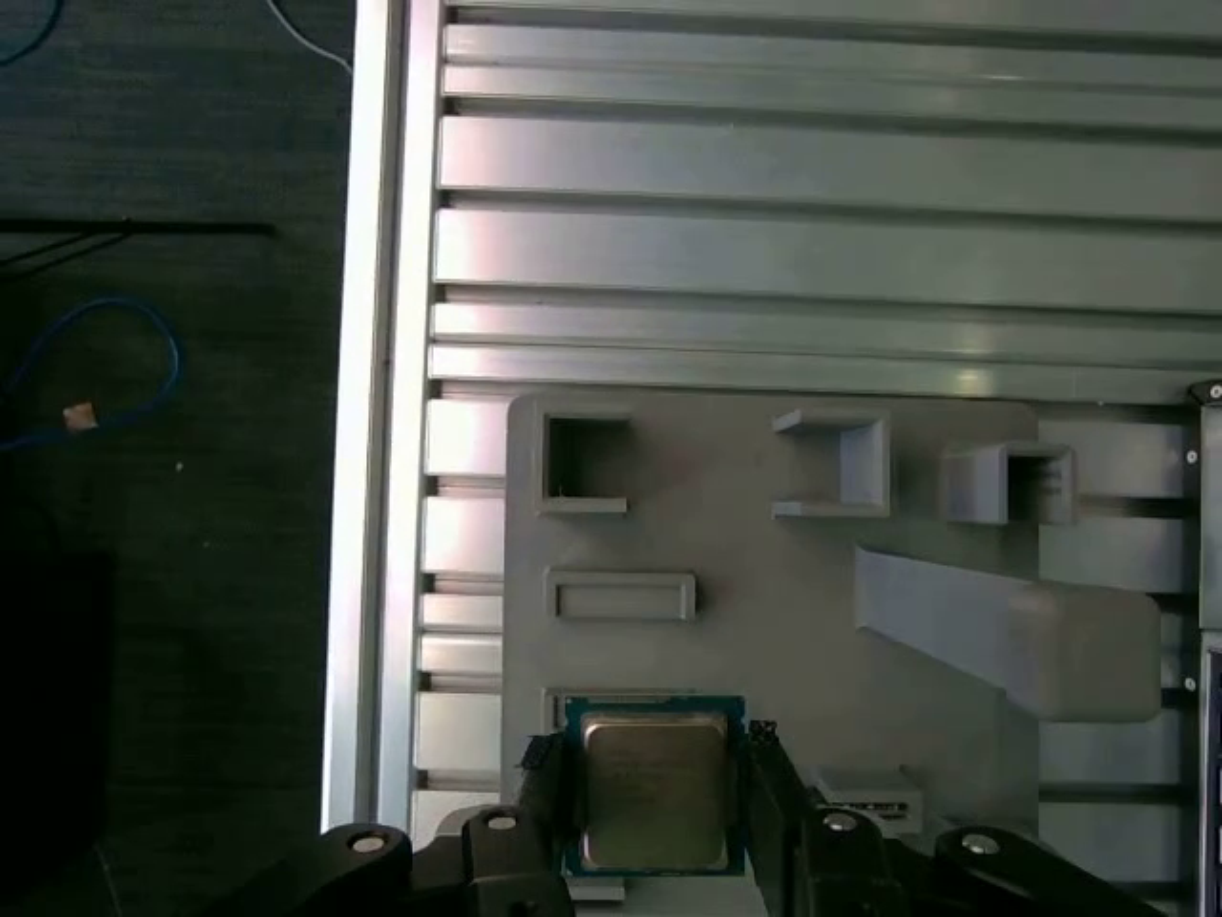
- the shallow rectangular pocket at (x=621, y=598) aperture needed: 1.9 centimetres
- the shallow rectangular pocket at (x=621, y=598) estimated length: 5.8 centimetres
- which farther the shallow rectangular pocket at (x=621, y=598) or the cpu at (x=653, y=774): The shallow rectangular pocket
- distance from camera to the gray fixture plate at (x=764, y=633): 30.4 centimetres
